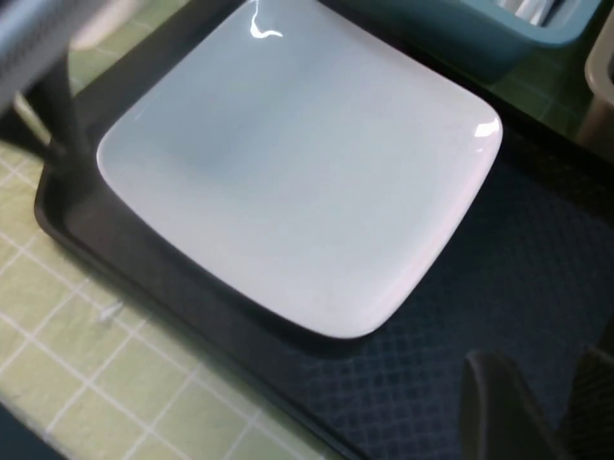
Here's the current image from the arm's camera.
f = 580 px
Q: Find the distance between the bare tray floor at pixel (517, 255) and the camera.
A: 42.2 centimetres, roughly.
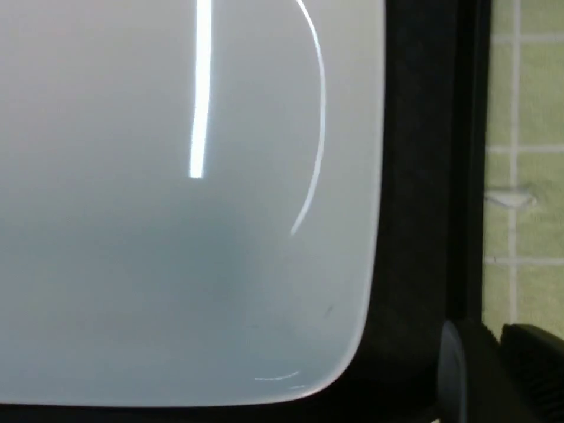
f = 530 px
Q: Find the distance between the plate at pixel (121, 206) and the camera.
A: 24.4 centimetres, roughly.
